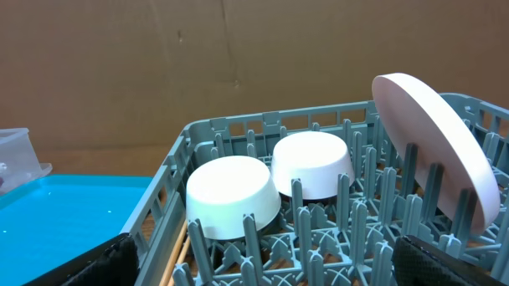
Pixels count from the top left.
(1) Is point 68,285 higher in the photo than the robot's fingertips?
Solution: No.
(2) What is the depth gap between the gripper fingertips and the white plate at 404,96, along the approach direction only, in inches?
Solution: 6.7in along the approach axis.
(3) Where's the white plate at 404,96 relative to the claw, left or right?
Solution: Hmm, right.
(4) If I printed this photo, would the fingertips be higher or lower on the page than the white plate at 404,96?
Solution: The fingertips are lower in the photo.
